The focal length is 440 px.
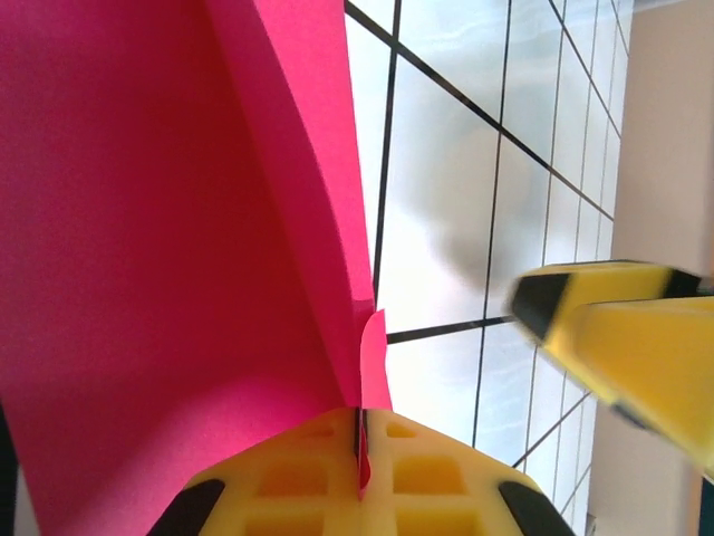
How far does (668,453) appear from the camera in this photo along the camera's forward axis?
55.3cm

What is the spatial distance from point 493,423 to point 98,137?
0.240 metres

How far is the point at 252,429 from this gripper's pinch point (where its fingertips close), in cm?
3.4

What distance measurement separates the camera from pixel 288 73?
0.111 meters

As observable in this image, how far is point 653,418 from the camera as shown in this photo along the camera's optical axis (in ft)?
0.339

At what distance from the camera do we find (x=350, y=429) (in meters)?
0.081

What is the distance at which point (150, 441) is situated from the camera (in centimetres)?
9.2

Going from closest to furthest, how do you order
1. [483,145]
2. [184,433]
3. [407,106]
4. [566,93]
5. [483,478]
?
[483,478] → [184,433] → [407,106] → [483,145] → [566,93]

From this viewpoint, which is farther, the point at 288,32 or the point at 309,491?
the point at 288,32

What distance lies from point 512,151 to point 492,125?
0.032m

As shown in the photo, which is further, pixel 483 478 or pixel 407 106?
pixel 407 106

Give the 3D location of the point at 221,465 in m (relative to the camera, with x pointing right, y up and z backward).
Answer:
(-0.021, -0.031, -0.069)

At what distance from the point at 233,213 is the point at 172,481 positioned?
0.061 meters

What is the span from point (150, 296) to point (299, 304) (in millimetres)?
42

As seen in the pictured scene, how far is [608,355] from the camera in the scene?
0.110 metres

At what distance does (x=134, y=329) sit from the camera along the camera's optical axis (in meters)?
0.087

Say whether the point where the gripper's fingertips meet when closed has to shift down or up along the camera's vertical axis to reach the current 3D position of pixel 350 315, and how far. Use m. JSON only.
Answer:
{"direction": "up", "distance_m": 0.020}

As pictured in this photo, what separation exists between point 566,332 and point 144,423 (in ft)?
0.462

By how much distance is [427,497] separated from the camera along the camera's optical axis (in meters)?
0.061

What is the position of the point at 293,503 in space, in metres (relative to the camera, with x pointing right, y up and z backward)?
(-0.008, -0.032, -0.060)

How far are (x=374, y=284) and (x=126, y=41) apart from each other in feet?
0.312

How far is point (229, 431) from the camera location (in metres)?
0.107

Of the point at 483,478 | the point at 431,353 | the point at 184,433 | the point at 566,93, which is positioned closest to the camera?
the point at 483,478

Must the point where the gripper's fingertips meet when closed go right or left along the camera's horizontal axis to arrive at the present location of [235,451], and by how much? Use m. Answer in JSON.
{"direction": "left", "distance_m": 0.031}

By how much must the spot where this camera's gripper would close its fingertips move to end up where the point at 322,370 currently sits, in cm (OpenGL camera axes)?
(-1.1, 0.5, -3.7)

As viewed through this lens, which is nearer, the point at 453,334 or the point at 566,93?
the point at 453,334

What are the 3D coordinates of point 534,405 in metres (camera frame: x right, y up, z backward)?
(0.130, -0.097, -0.316)
